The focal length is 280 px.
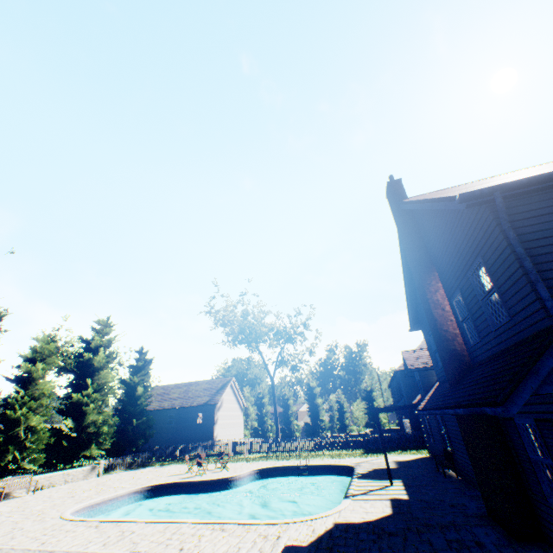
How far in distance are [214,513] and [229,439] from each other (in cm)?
2646

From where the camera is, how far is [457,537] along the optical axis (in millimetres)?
6949

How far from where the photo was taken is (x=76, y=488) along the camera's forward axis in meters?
17.5

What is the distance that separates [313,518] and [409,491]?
16.3 ft

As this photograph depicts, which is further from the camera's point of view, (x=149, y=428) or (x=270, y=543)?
(x=149, y=428)

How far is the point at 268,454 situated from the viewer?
27.7 metres

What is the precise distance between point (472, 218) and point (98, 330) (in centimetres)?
3214

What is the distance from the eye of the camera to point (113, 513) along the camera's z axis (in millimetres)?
14562

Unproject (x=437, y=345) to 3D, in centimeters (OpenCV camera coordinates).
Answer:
(571, 243, 980)

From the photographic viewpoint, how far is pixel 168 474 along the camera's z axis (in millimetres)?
20078

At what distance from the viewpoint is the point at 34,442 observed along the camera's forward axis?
1967 centimetres

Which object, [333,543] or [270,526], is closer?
[333,543]

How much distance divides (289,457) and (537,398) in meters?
23.0

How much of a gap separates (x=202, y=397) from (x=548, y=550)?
43.9 m

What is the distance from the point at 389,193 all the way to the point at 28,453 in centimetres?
2788

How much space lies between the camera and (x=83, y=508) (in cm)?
1318

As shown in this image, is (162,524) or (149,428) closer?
(162,524)

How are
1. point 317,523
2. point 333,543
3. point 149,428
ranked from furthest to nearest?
1. point 149,428
2. point 317,523
3. point 333,543

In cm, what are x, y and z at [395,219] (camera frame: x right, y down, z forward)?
(533, -254, 1241)

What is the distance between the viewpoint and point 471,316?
7.91m

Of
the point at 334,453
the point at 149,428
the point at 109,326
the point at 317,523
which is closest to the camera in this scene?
the point at 317,523

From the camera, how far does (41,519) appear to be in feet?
36.9

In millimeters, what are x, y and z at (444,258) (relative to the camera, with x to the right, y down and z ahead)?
(5532, -583, 9102)
